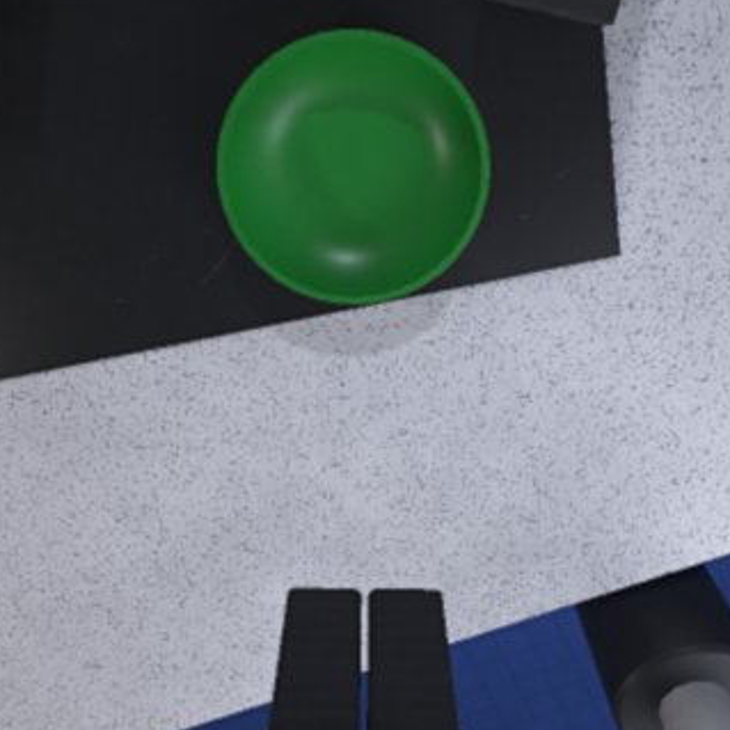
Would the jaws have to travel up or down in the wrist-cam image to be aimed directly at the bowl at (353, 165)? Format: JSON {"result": "up"}
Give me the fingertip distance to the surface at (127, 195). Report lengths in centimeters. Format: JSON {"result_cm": 25.3}
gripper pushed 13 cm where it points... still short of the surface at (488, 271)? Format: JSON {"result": true}
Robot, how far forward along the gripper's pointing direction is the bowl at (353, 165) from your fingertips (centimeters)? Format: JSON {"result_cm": 22.7}
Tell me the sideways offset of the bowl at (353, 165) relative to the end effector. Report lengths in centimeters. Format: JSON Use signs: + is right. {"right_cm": -0.7}
